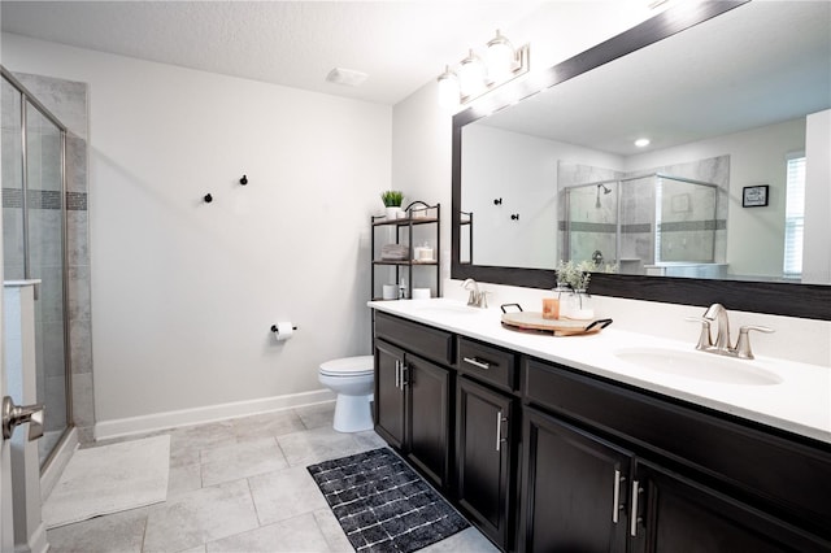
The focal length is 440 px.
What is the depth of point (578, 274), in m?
1.93
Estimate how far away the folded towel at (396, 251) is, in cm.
308.4
